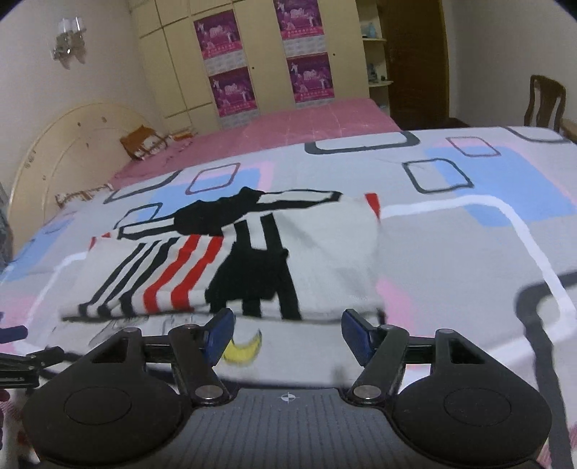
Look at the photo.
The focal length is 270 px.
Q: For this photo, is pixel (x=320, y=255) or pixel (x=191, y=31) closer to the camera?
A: pixel (x=320, y=255)
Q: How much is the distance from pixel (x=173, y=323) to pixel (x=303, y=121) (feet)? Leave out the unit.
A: 5.2
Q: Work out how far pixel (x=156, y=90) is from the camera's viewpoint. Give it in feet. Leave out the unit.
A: 6.9
